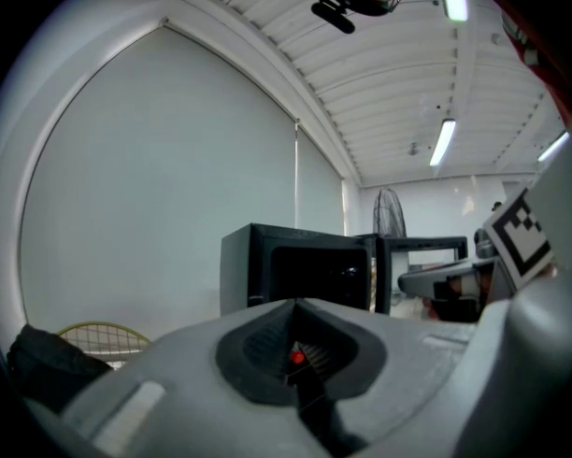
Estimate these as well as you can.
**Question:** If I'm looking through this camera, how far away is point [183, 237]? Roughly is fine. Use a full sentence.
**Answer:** Point [183, 237] is at a depth of 627mm.

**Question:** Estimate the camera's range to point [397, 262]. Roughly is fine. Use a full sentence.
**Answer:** The camera is separated from point [397, 262] by 344mm.

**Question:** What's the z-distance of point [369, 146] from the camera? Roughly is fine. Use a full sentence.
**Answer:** Looking through the camera, point [369, 146] is about 2183mm away.

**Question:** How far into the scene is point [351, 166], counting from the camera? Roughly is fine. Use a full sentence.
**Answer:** Point [351, 166] sits 2603mm from the camera.

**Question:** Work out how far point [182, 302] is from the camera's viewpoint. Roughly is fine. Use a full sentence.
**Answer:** Point [182, 302] is at a depth of 577mm.

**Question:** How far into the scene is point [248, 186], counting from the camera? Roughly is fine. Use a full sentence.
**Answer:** Point [248, 186] appears at a camera distance of 968mm.

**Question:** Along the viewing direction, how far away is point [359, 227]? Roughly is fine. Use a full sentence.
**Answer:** The camera is separated from point [359, 227] by 3092mm.

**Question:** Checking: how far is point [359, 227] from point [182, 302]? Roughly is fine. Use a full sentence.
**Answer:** A string stretched from point [359, 227] to point [182, 302] would measure 3409mm.

